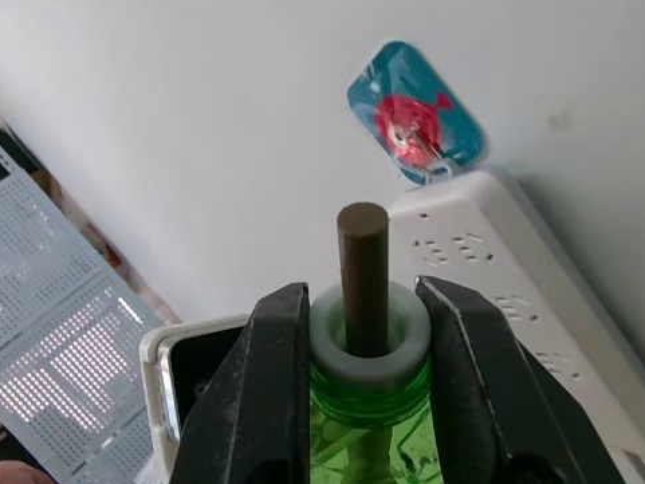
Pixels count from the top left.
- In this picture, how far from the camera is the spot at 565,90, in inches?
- ~7.9 inches
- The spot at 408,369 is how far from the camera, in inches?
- ~3.3 inches
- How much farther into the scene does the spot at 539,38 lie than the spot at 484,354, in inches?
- ~4.8 inches
